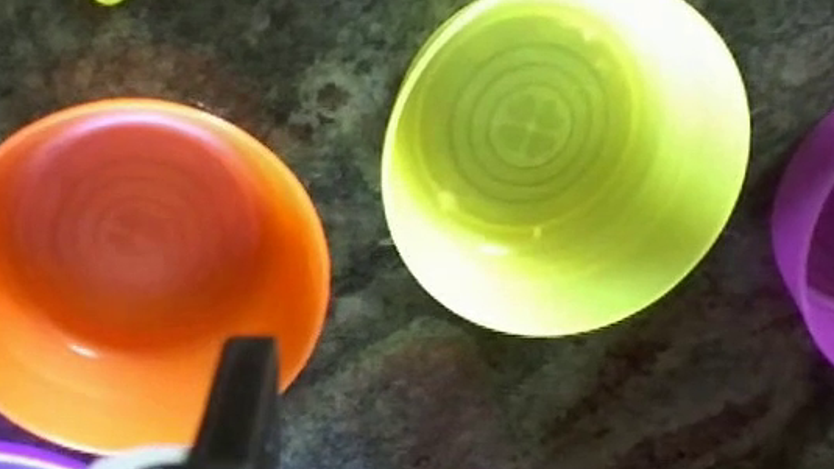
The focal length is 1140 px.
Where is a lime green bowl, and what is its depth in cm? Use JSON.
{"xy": [565, 159], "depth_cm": 40.5}
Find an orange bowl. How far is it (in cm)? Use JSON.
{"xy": [134, 253], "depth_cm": 39.4}
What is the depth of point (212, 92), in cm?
38.0
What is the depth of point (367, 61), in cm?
38.4
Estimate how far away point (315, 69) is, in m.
0.382
